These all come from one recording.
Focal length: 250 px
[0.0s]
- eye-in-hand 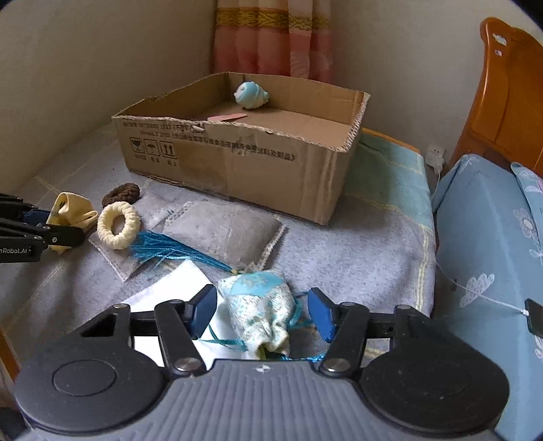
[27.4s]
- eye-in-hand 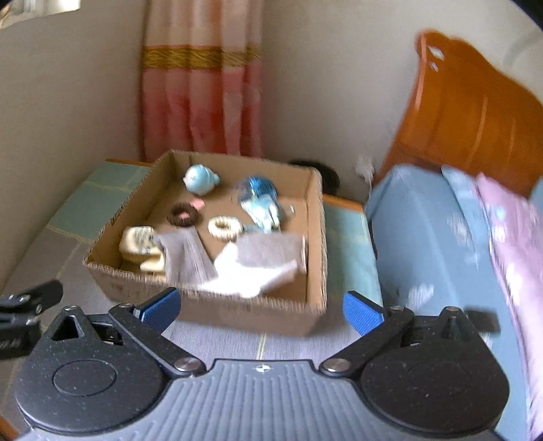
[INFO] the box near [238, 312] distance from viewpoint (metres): 0.238
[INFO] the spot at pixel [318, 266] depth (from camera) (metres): 0.267
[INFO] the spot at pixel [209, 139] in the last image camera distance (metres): 0.706
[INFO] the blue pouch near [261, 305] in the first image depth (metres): 0.123
